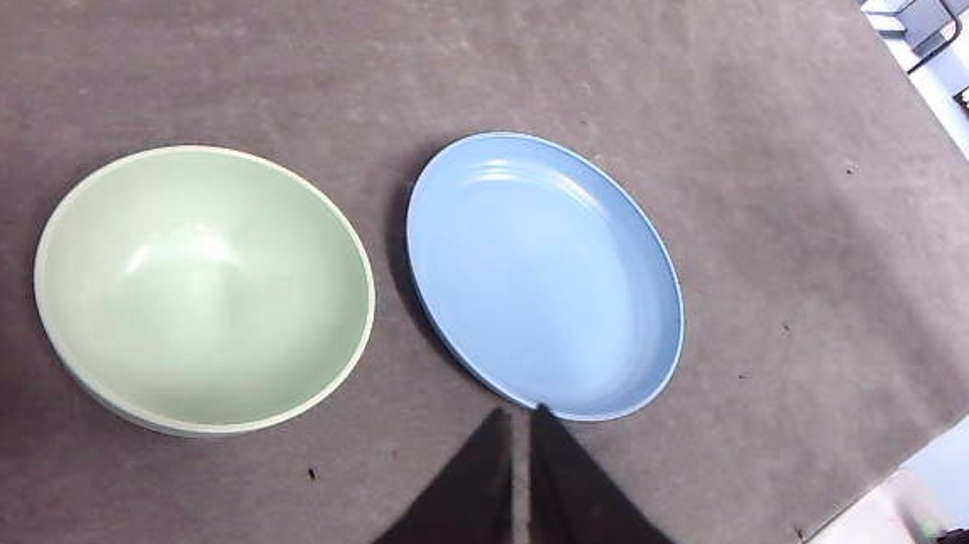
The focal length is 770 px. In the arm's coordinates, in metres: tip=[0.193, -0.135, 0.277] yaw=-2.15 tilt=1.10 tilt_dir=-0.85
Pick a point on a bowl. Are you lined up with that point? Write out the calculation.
Bowl: at (202, 289)
Going straight down, the gripper lands: below the image
Gap right in the image ≈ -0.052 m
Gap up in the image ≈ 0.164 m
Image right, in the arm's axes = (cos(yaw), sin(yaw)) = (cos(-2.15), sin(-2.15)) = (-0.547, -0.837)
Image up, in the arm's axes = (-sin(yaw), cos(yaw)) = (0.837, -0.547)
Move = gap right × image right + gap up × image up = -0.052 × (-0.547, -0.837) + 0.164 × (0.837, -0.547) = (0.166, -0.046) m
Target = tip + move = (0.193, -0.135) + (0.166, -0.046) = (0.359, -0.181) m
Length of the move = √(0.166² + (-0.046)²) = 0.172 m
Lined up (within 0.02 m)? 0.172 ≥ 0.02, so no
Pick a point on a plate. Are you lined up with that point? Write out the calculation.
Plate: at (543, 272)
Going straight down, the gripper lands: below the image
Gap right in the image ≈ 0.140 m
Gap up in the image ≈ 0.241 m
Image right, in the arm's axes = (cos(yaw), sin(yaw)) = (cos(-2.15), sin(-2.15)) = (-0.547, -0.837)
Image up, in the arm's axes = (-sin(yaw), cos(yaw)) = (0.837, -0.547)
Move = gap right × image right + gap up × image up = 0.140 × (-0.547, -0.837) + 0.241 × (0.837, -0.547) = (0.125, -0.249) m
Target = tip + move = (0.193, -0.135) + (0.125, -0.249) = (0.318, -0.384) m
Length of the move = √(0.125² + (-0.249)²) = 0.279 m
Lined up (within 0.02 m)? 0.279 ≥ 0.02, so no
